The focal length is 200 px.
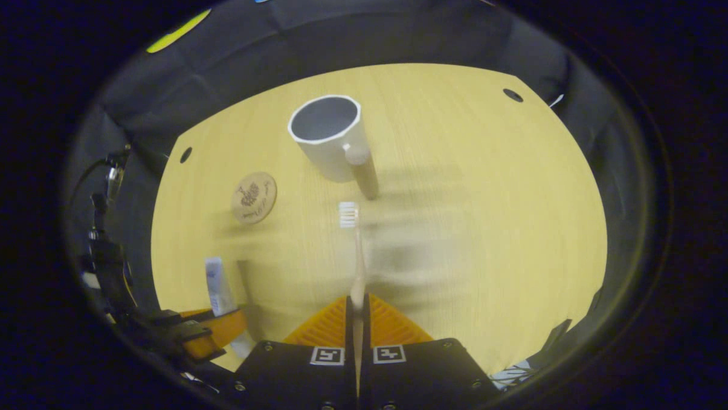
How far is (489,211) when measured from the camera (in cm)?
22.7

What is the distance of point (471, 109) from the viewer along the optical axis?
29.2cm

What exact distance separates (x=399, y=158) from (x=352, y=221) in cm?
16.4

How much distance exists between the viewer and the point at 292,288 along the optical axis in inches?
8.62

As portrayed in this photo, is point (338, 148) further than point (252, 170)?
No

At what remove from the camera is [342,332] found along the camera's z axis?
0.088 meters

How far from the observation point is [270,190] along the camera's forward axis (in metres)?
0.268

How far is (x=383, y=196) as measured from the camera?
0.827ft

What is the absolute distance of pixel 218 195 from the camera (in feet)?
0.939

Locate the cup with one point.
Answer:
(328,136)

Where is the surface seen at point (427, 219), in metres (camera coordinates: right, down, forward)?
(0.080, 0.021, 0.235)

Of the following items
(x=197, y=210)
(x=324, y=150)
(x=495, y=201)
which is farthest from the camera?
(x=197, y=210)

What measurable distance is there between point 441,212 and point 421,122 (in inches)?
7.01

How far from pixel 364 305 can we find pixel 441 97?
16.08 inches

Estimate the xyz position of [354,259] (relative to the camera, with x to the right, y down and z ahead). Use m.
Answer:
(-0.011, 0.074, 0.226)

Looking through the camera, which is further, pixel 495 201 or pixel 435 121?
pixel 435 121

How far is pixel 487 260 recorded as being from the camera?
0.672ft

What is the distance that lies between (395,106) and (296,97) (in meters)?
0.229
